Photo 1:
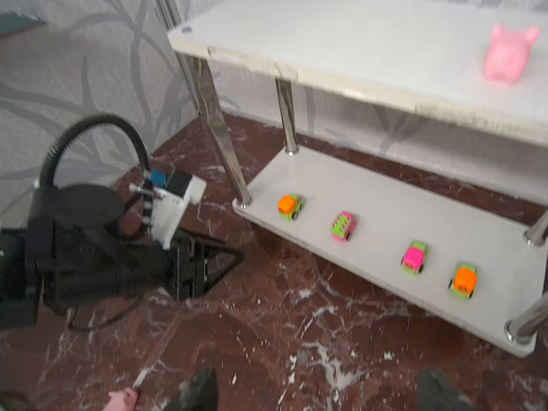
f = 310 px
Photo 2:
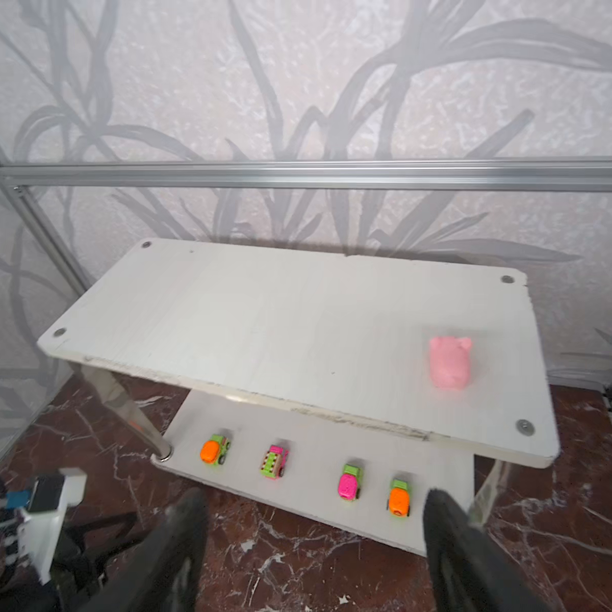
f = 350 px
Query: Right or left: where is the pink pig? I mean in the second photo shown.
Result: right
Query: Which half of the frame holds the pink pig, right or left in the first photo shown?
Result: left
